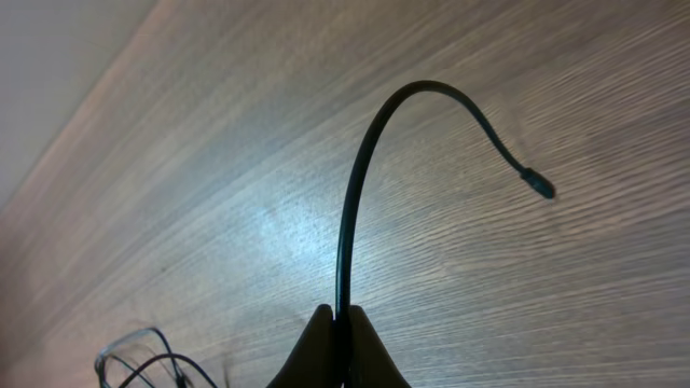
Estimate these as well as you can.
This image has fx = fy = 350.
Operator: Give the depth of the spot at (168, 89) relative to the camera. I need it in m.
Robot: 0.39 metres
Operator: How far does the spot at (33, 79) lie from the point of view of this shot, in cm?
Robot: 42 centimetres
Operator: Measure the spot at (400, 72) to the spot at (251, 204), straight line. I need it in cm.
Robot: 18 centimetres
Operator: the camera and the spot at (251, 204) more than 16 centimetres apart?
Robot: Yep
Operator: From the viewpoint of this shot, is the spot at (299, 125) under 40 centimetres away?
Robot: Yep
